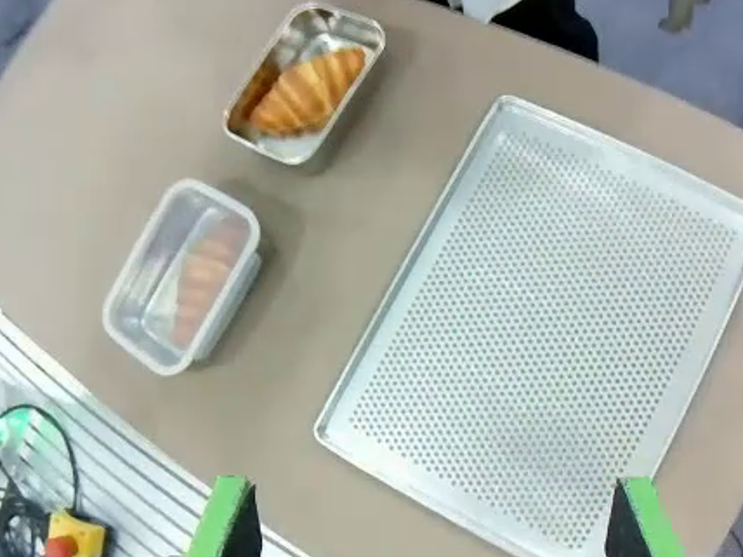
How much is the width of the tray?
312 mm
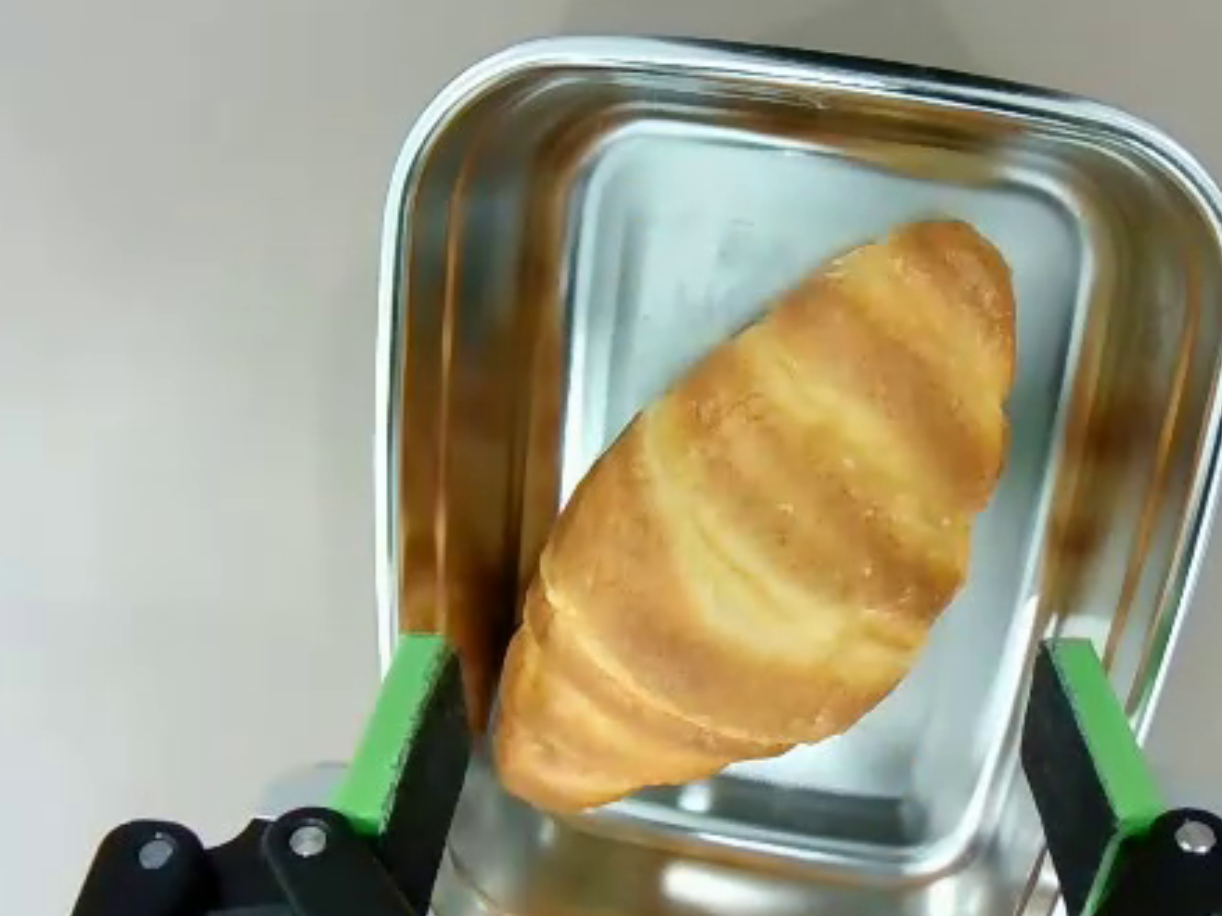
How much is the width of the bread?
65 mm
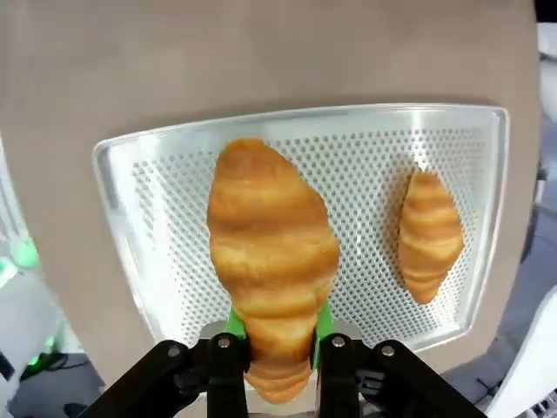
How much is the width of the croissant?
44 mm
